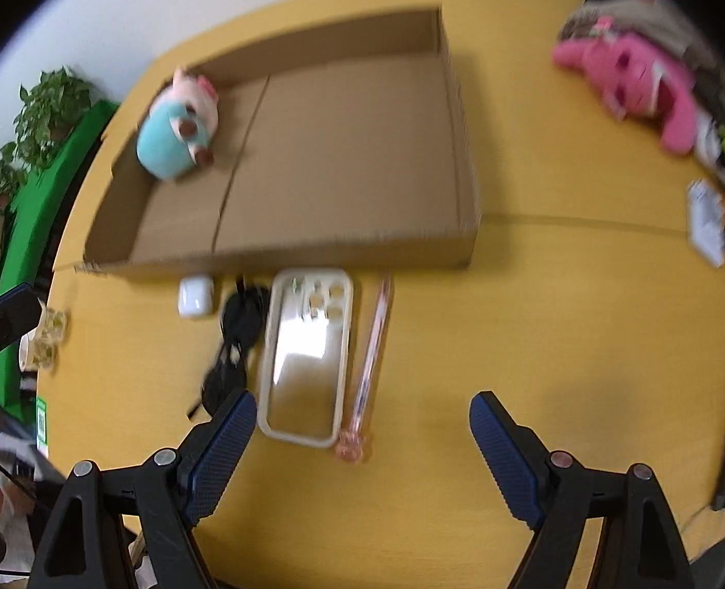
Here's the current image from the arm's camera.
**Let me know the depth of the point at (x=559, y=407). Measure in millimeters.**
190 millimeters

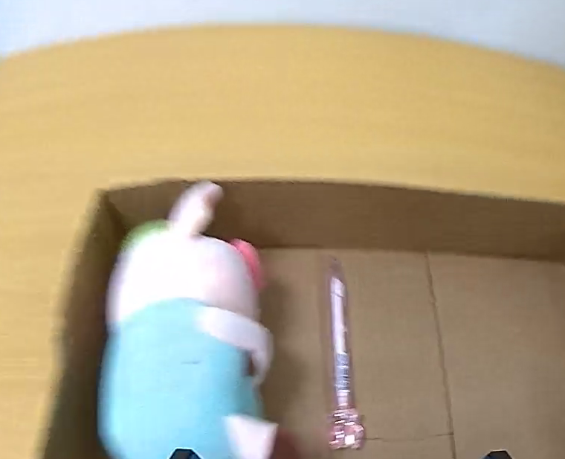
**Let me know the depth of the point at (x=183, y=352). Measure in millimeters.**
232 millimeters

